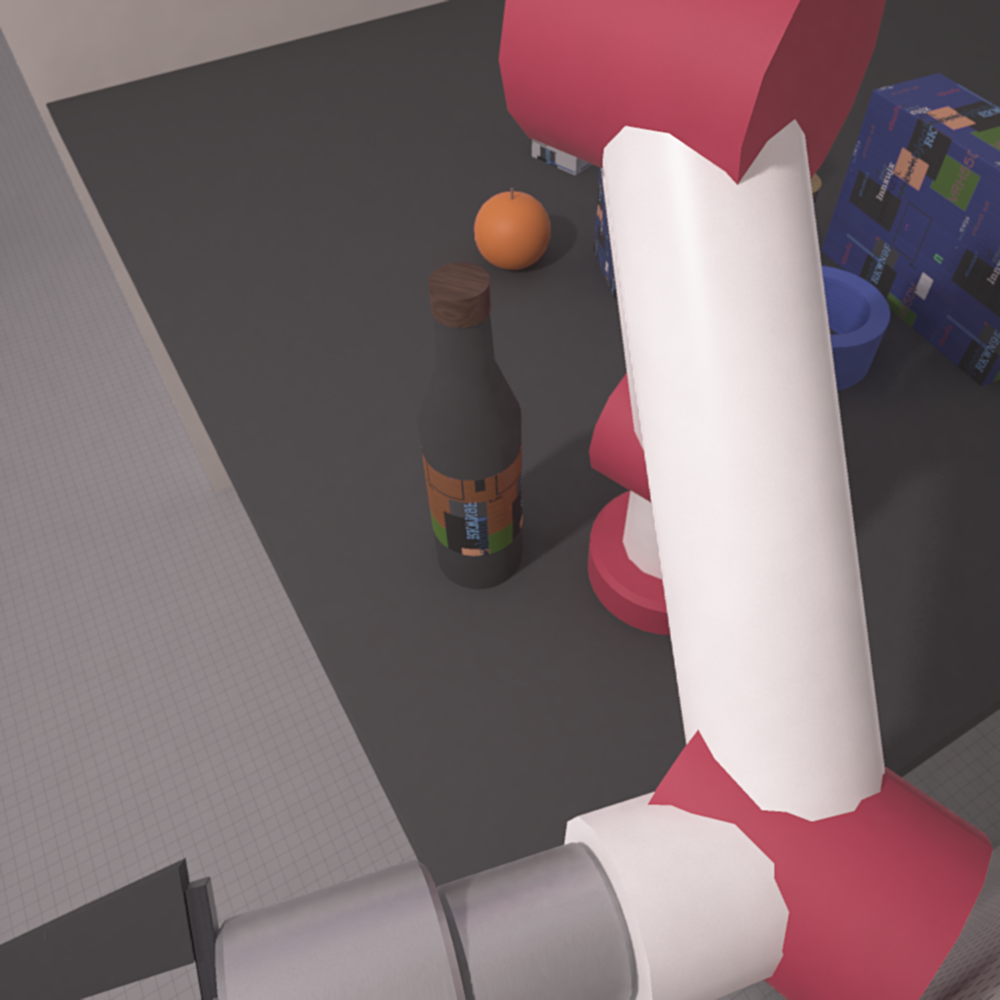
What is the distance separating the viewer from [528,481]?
62.6 centimetres

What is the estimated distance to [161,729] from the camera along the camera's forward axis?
4.299 ft

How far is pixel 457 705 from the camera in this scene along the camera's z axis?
0.51 metres

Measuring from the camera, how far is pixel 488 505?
1.633ft

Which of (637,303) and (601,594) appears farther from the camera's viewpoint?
(601,594)

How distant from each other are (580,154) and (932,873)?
242 mm

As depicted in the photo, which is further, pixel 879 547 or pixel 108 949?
pixel 879 547

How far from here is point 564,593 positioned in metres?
0.56

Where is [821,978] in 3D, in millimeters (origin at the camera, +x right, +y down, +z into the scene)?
(92, 136, 236)

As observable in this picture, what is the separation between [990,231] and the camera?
2.039 ft

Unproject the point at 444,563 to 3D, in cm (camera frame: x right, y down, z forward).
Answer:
(-3.8, 4.3, 56.2)

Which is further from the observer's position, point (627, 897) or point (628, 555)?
point (628, 555)

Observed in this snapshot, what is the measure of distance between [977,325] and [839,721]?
21.31 inches

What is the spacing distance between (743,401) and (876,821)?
0.425ft

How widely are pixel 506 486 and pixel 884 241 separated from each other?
455 mm

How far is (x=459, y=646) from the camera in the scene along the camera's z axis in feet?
1.77

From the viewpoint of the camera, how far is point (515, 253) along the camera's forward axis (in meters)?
0.75
